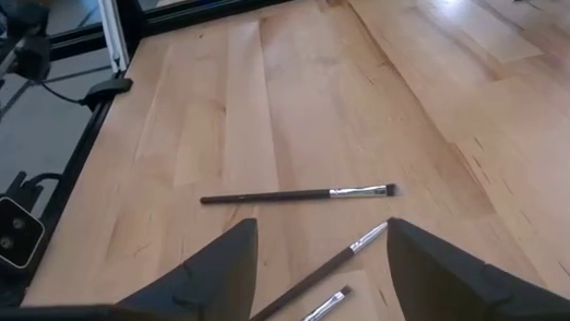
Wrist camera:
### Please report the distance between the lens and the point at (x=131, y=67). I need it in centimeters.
51.4 centimeters

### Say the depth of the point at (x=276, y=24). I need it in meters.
0.518 meters

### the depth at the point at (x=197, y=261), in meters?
0.073 meters

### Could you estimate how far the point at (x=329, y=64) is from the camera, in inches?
15.9 inches

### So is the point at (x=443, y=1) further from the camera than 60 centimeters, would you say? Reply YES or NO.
NO

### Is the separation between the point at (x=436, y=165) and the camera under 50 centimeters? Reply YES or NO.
YES

